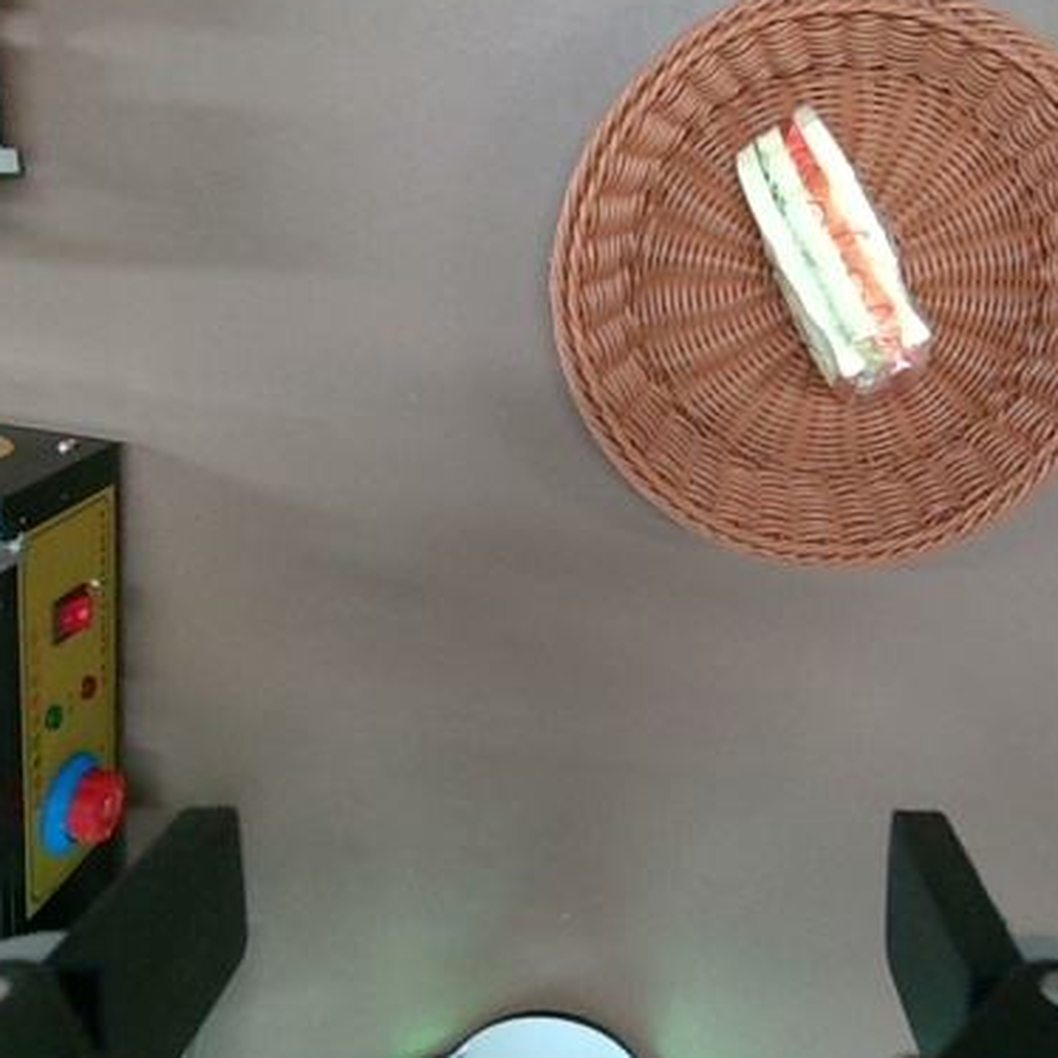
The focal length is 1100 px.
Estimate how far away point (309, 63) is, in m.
0.586
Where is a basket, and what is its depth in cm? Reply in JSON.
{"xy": [677, 391], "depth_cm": 60.8}
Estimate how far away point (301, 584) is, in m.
0.665
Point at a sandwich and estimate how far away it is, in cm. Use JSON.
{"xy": [830, 256], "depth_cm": 55.3}
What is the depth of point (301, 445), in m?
0.642
